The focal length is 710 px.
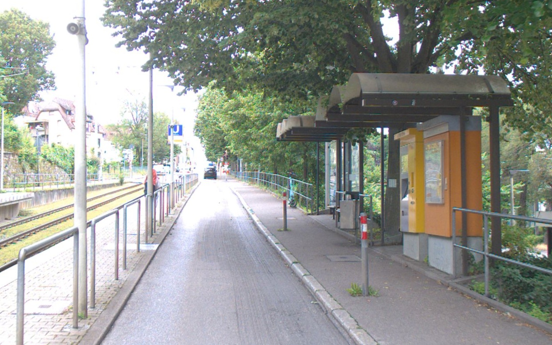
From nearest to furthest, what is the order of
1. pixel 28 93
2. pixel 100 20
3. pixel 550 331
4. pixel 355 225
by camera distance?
pixel 550 331
pixel 100 20
pixel 355 225
pixel 28 93

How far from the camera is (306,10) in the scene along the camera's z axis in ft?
45.9

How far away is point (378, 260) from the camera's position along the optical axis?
11.9 meters

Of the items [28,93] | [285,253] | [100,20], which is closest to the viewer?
[285,253]

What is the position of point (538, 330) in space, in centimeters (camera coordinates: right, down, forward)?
(234, 135, 656)

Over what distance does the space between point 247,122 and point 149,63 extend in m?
23.3

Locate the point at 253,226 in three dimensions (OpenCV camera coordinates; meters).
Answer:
(-0.62, 1.41, 19.67)

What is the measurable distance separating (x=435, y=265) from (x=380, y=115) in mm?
3059

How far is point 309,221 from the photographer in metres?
20.1

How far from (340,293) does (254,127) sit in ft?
80.7

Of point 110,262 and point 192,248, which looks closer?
point 110,262

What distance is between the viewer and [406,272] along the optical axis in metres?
10.3

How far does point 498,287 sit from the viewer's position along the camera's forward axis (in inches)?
341

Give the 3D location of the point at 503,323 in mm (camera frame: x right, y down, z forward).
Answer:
(2138, 1356, 6885)

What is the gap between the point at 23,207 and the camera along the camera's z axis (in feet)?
117

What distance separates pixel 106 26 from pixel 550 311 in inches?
388

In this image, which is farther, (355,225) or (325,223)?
(325,223)

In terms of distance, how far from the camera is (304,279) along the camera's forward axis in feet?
34.2

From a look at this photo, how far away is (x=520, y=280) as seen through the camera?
924 centimetres

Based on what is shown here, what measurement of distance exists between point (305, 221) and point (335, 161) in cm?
276

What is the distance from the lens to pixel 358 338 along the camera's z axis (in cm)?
659

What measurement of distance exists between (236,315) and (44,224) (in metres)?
24.2

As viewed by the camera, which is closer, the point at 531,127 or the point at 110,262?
the point at 110,262
